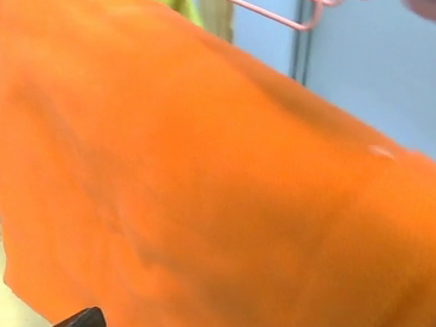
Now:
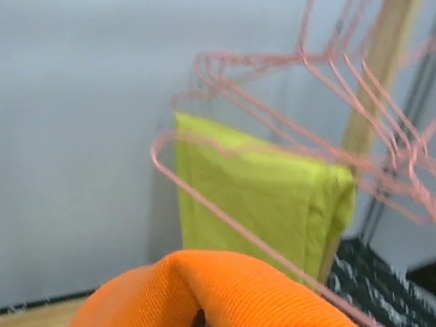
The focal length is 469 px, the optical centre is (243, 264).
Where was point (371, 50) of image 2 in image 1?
out of view
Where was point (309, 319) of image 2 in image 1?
moved
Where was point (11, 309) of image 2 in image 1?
out of view
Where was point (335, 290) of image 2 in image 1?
hidden
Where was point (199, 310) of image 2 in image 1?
moved
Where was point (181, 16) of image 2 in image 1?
out of view
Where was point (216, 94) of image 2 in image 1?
out of view
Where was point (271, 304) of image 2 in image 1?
moved
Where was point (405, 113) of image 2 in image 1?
out of view
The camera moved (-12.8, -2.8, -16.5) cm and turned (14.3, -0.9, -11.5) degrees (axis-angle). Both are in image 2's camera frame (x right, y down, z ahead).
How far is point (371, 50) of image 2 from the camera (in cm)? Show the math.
Same point in image 1: out of view, so can't triangulate
Estimated depth ≈ 58.3 cm
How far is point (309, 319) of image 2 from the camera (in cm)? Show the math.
Same point in image 1: it moved, so can't triangulate
Estimated depth ≈ 10.6 cm
